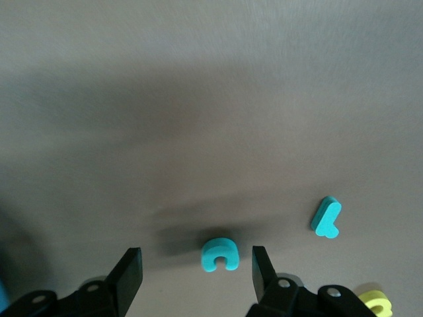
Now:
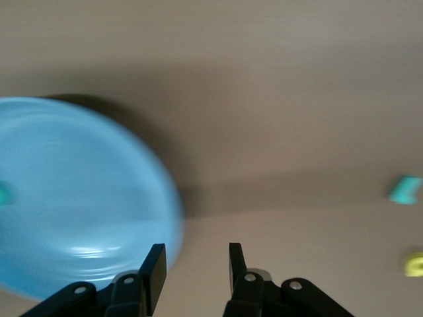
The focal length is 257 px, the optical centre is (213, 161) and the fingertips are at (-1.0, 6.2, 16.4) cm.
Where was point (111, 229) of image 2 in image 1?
out of view
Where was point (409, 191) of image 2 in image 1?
[329, 220]
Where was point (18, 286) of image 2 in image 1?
out of view
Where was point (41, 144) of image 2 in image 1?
out of view
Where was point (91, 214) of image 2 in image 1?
out of view
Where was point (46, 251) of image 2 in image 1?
out of view
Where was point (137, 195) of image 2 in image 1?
out of view
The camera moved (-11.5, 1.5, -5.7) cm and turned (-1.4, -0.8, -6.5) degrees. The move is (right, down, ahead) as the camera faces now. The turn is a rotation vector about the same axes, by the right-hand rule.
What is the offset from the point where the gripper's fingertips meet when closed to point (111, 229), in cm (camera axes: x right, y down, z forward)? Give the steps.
Match in image 1: out of view, so can't triangulate
Depth: about 23.4 cm
Right of the camera: about -9.4 cm
Down from the camera: about 6.3 cm
Offset = (right, down, depth) - fingertips = (-9.4, 6.3, 23.4) - (-1.0, 6.2, 16.4) = (-8.4, 0.1, 7.0) cm
Between the fingers? no
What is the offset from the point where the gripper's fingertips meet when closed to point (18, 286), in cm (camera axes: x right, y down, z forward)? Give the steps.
Match in image 1: out of view, so can't triangulate
Depth: about 23.9 cm
Right of the camera: about -18.3 cm
Down from the camera: about 11.8 cm
Offset = (right, down, depth) - fingertips = (-18.3, 11.8, 23.9) - (-1.0, 6.2, 16.4) = (-17.3, 5.6, 7.5) cm
Between the fingers? no
